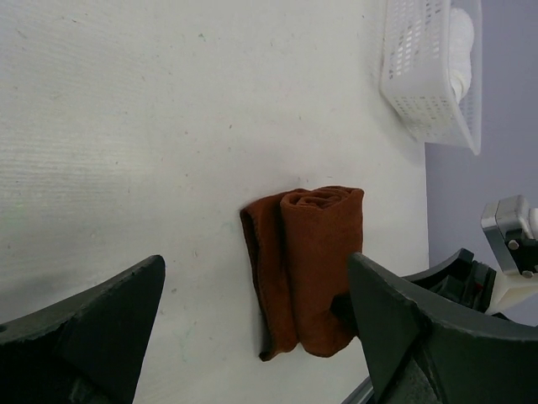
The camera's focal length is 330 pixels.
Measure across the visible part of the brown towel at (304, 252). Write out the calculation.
True size ~ 15.4 cm
Endpoints: (301, 189), (310, 353)
Size in the image = sqrt((310 - 301)**2 + (353 - 189)**2) = 164 px
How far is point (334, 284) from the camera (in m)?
0.290
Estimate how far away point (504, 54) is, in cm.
63.9
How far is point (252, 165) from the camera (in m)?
0.287
